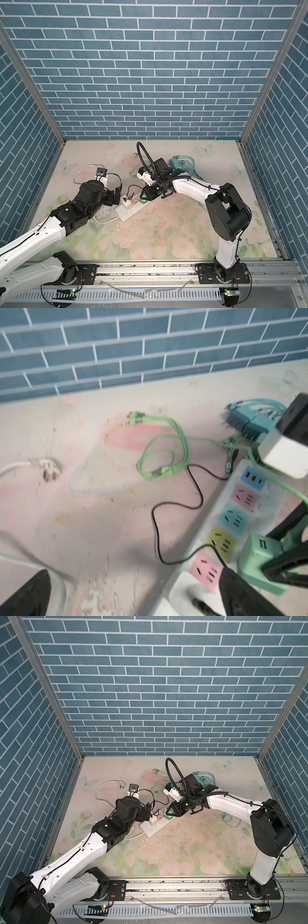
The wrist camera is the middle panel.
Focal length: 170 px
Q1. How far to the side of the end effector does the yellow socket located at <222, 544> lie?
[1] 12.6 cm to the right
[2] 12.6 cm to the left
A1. 1

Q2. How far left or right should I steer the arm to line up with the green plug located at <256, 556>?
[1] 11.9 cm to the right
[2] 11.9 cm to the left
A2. 1

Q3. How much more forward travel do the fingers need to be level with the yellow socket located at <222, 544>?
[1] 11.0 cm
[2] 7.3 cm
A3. 1

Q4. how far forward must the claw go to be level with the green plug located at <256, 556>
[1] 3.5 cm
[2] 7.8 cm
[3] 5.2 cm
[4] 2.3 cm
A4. 3

